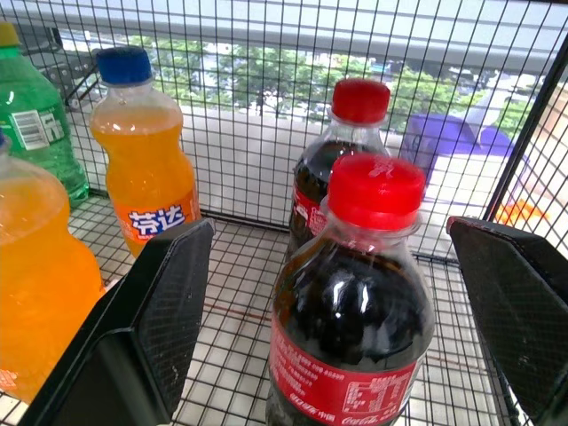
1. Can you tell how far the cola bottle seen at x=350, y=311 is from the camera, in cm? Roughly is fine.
The cola bottle seen at x=350, y=311 has a depth from the camera of 11 cm.
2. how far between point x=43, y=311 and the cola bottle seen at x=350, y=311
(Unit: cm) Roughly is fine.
Between point x=43, y=311 and the cola bottle seen at x=350, y=311, the distance is 15 cm.
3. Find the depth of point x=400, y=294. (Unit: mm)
Point x=400, y=294 appears at a camera distance of 111 mm.
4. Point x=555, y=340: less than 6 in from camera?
Yes.
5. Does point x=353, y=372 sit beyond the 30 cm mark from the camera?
No.
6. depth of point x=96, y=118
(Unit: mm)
Seen from the camera, point x=96, y=118 lies at a depth of 205 mm.
